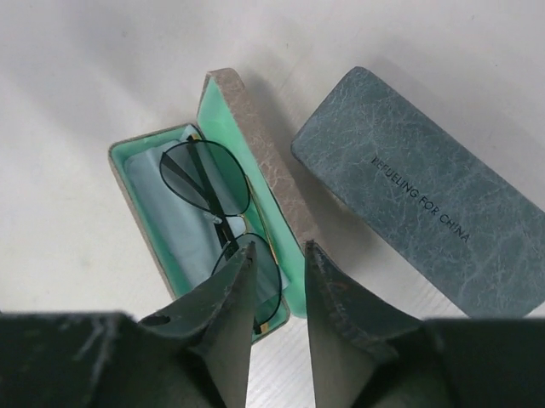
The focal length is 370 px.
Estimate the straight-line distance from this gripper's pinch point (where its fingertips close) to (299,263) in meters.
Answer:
0.09

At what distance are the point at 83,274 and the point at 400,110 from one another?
29.9 cm

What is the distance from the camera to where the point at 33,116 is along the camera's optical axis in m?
0.34

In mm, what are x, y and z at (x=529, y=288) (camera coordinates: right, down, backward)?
(131, 43, -183)

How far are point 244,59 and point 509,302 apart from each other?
0.22m

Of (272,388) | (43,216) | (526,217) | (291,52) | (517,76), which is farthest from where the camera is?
(43,216)

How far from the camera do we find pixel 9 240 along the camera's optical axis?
36.5cm

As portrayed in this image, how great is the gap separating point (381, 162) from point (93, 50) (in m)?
0.26

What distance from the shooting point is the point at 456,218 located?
192 mm

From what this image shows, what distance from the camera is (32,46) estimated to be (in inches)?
12.92

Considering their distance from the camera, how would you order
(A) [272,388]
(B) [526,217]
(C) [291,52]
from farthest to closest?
(A) [272,388] > (C) [291,52] > (B) [526,217]

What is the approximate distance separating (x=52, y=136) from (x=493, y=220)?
1.150ft

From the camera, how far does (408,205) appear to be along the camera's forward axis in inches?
7.89

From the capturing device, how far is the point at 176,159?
0.817 ft

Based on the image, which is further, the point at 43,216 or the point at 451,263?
the point at 43,216

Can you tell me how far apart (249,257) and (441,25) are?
192mm

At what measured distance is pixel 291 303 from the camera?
0.25m

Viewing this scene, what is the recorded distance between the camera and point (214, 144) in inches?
10.13

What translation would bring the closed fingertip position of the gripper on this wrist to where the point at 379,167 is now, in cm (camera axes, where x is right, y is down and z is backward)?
(5.7, -3.8, -5.5)

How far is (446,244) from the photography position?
0.20 m

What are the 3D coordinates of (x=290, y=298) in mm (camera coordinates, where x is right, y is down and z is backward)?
(13, 65, -253)

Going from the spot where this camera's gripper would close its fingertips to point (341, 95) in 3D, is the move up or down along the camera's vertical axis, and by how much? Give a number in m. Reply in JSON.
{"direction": "up", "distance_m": 0.079}

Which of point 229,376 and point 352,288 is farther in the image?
point 352,288

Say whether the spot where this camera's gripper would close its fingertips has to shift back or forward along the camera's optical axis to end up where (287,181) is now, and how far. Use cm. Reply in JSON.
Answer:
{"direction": "forward", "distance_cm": 5.5}

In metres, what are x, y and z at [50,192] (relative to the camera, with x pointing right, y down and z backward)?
(-0.203, -0.011, -0.340)

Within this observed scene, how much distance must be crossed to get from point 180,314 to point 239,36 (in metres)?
0.23

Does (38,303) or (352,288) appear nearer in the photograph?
(352,288)
